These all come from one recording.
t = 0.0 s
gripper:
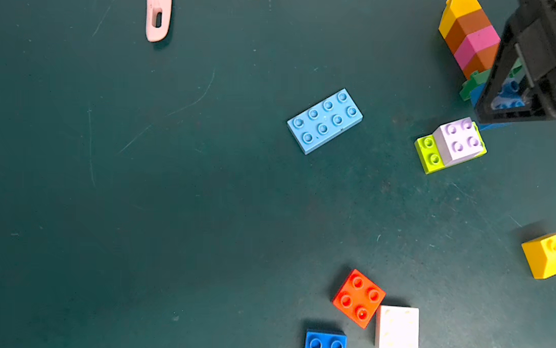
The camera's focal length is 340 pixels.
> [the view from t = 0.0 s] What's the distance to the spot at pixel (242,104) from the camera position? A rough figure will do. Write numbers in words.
three hundred thirty-two millimetres
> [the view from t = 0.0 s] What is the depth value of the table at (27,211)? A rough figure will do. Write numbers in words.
three hundred twenty millimetres
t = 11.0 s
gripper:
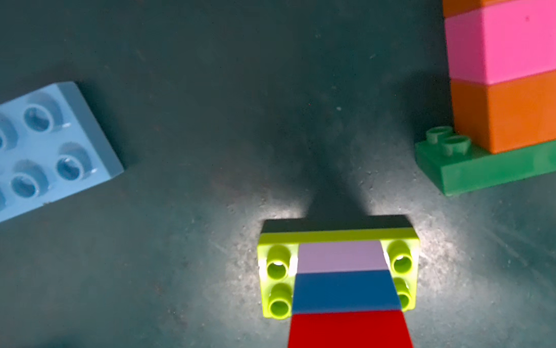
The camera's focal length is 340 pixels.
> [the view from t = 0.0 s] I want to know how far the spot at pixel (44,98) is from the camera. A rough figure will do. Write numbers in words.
three hundred forty-seven millimetres
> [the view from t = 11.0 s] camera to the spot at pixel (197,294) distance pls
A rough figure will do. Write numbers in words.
one hundred thirty-three millimetres
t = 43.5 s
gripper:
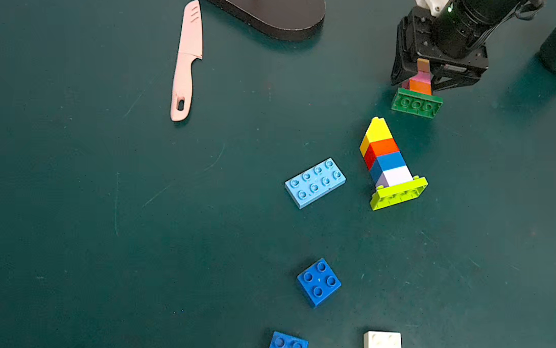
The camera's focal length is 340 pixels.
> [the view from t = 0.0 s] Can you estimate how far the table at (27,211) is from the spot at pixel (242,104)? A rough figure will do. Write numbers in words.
one hundred eighty-five millimetres
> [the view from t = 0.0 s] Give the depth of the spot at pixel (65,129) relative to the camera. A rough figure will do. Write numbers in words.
three hundred thirty-eight millimetres
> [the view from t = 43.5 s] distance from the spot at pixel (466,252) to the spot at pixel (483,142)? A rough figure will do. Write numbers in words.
one hundred sixty-three millimetres
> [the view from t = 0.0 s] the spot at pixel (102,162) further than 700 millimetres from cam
no
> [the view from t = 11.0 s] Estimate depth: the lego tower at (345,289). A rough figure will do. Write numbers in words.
ninety millimetres
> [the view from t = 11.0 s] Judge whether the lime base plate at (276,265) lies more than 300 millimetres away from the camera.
no
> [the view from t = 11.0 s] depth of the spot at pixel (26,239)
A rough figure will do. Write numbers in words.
one hundred thirty-four millimetres
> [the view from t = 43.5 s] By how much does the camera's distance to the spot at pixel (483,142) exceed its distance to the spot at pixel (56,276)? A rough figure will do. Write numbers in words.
eighty-two millimetres
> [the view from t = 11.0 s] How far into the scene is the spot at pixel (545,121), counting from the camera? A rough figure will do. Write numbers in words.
seventy-eight millimetres
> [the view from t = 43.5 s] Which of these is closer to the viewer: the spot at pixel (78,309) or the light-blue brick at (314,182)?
the spot at pixel (78,309)
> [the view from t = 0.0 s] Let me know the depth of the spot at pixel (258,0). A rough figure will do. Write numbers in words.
three hundred sixty-two millimetres
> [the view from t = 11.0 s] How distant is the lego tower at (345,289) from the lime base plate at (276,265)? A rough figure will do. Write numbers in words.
thirty-five millimetres
